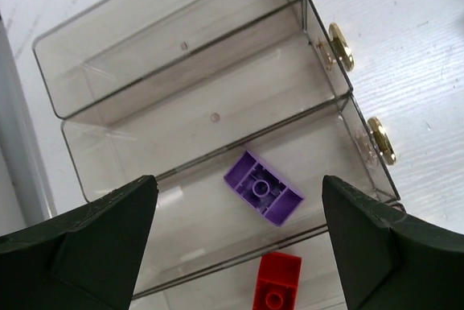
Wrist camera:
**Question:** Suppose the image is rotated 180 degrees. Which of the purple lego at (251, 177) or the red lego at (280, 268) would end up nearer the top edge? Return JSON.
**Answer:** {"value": "the red lego"}

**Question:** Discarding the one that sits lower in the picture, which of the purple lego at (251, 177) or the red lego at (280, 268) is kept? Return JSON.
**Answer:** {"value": "the purple lego"}

